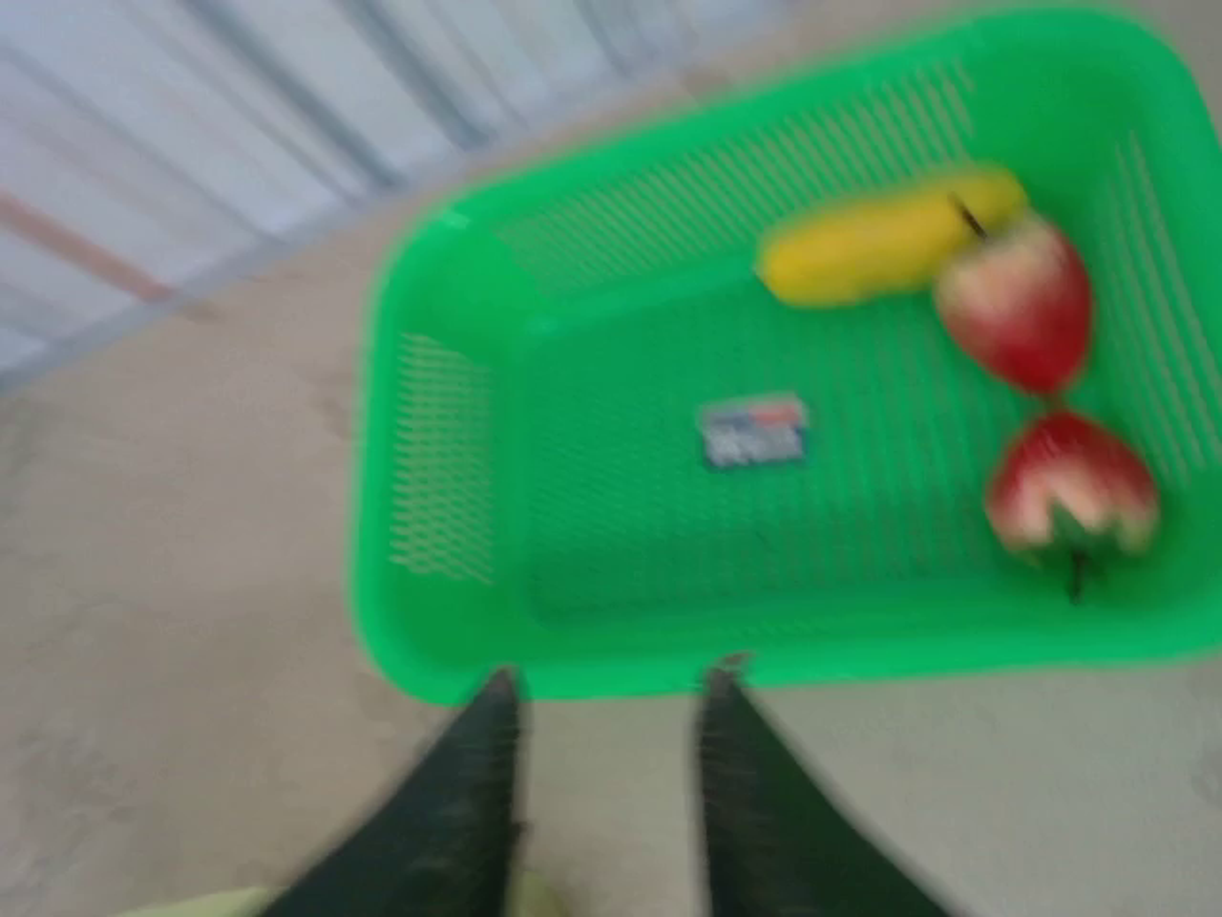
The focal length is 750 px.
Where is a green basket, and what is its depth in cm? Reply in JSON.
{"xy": [573, 383], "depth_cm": 45.6}
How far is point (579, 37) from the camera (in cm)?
52.2
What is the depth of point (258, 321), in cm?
60.6
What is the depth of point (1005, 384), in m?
0.354
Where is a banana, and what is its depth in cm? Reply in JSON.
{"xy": [869, 245], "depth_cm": 35.8}
